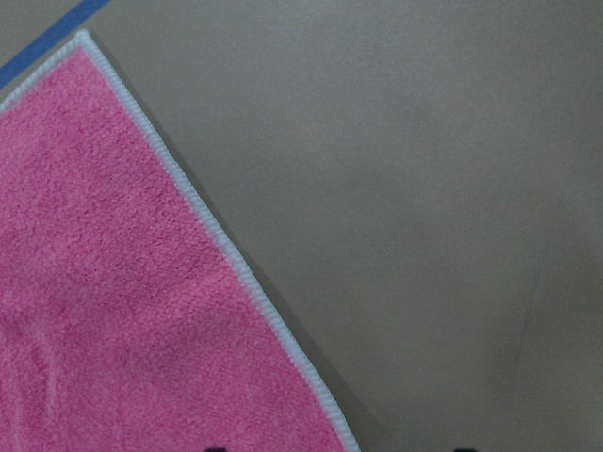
### Point x=489, y=127 is it farther from camera than point x=165, y=72?
no

### Tell me how far it is between point x=47, y=402 and point x=489, y=127. (in cm)
around 22.8 cm

### Determine whether point x=47, y=402 is located at a distance greater than 40 cm from the camera.
no

### In the actual world, point x=320, y=156 is how far from point x=407, y=403 (cm)?
around 10.6 cm

### At what distance from the camera does point x=320, y=156 appear (cm)?
around 18.5 cm

### Given 10 cm, is point x=90, y=214 nearer the camera than that?
no

